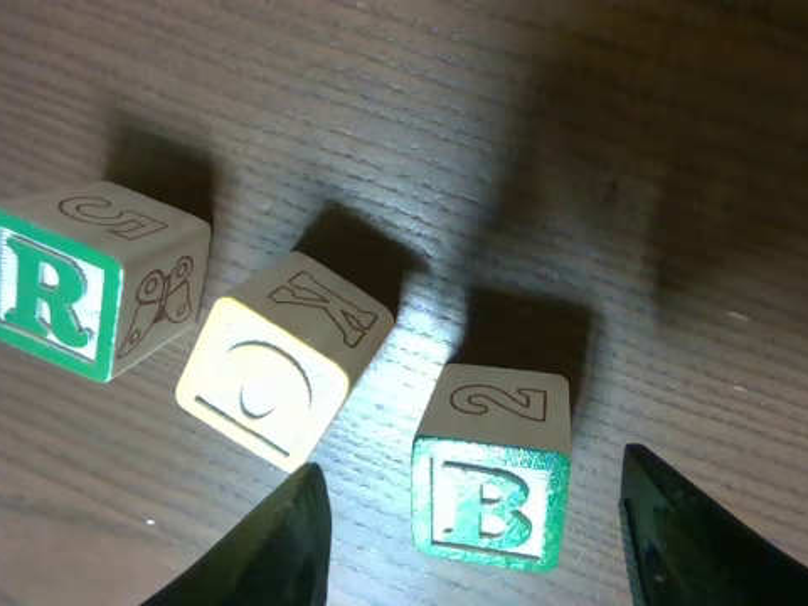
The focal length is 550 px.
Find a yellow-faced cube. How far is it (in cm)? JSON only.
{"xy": [293, 334], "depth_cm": 10.1}
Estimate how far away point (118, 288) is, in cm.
10.3
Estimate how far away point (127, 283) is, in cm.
10.4
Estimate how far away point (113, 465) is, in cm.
16.2
